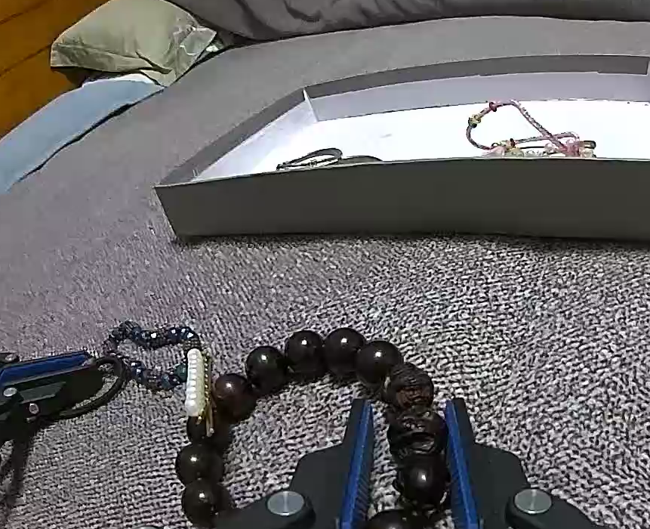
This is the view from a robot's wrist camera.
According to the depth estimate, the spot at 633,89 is 26.0cm from the camera.
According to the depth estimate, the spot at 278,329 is 17.9cm from the camera.
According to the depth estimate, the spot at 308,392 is 14.3cm from the camera.
